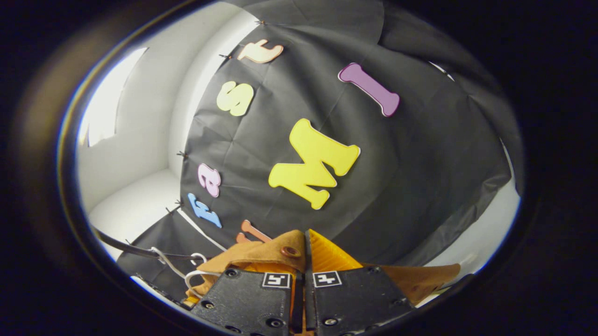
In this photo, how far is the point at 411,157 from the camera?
491 millimetres

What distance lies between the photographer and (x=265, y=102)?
566mm

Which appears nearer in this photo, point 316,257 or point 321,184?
point 316,257

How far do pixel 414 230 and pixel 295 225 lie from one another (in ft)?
2.250

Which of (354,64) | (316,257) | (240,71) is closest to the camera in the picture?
(316,257)

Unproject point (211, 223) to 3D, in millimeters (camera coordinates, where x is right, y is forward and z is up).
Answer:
(-590, 818, -395)

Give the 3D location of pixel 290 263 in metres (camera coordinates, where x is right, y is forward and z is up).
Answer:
(-0.006, 0.077, -0.066)

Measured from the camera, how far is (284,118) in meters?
0.559

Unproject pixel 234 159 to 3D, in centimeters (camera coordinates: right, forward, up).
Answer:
(-31.3, 66.1, 6.7)

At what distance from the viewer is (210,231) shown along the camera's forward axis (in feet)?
2.779

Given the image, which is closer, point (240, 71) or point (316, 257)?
point (316, 257)

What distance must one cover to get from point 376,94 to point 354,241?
762mm

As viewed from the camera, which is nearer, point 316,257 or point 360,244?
point 316,257

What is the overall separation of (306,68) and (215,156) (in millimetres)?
656

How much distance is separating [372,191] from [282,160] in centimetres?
39.5

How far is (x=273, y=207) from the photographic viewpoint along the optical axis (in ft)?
2.187

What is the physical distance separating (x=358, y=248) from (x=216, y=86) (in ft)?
4.250

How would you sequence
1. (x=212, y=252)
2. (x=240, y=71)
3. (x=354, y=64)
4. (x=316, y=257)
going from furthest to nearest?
(x=212, y=252)
(x=240, y=71)
(x=354, y=64)
(x=316, y=257)

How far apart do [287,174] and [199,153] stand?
22.76 inches

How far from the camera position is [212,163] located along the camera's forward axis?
709 mm

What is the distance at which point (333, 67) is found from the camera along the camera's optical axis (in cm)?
45.2

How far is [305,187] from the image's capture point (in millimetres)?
603

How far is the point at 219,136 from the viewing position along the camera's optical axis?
2.203ft
